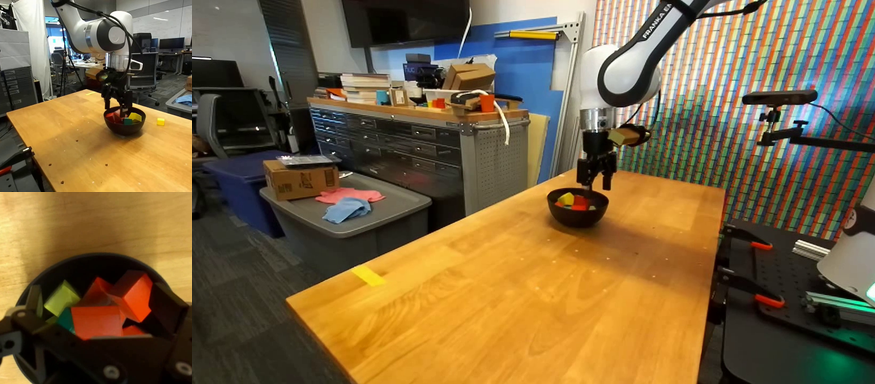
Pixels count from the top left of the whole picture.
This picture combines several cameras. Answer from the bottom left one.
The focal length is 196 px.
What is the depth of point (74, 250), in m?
0.237
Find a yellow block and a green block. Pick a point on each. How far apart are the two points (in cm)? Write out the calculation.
Yellow block: pixel (61, 298), depth ≈ 21.5 cm
Green block: pixel (66, 318), depth ≈ 20.5 cm
Difference in the image plane ≈ 2.1 cm
Depth difference = 21.5 - 20.5 = 1.0 cm
Total distance = sqrt(difference in the image plane^2 + depth difference^2) = sqrt(2.1^2 + 1.0^2) = 2.3 cm
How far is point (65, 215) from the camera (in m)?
0.227
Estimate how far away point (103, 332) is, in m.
0.188
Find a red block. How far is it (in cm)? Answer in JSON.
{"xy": [97, 322], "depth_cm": 18.6}
